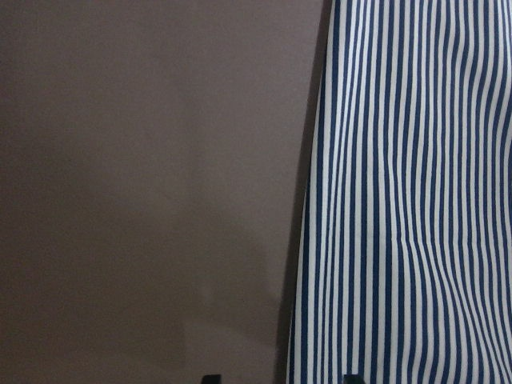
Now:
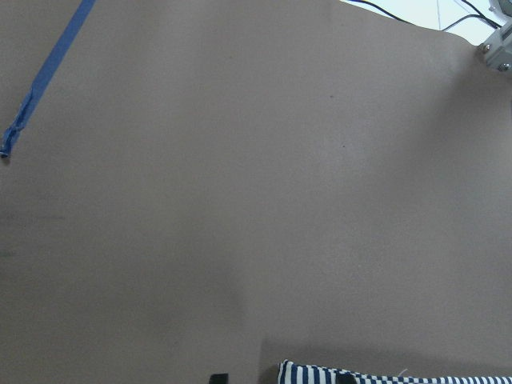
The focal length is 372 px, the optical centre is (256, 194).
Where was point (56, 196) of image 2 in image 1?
out of view
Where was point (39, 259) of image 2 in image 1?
out of view
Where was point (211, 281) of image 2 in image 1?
out of view
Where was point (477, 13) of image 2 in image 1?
out of view
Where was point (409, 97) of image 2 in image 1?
out of view
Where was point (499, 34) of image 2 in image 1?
out of view
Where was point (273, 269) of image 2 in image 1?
out of view
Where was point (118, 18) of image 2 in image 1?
out of view
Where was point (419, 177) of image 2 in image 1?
out of view
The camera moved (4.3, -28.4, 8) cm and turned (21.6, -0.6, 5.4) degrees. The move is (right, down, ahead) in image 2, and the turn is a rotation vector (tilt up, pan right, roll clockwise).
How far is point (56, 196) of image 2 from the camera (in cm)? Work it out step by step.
Match in image 1: out of view, so can't triangulate
Depth ≈ 22.9 cm
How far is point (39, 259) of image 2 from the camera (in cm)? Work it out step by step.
Match in image 1: out of view, so can't triangulate
Depth ≈ 21.3 cm
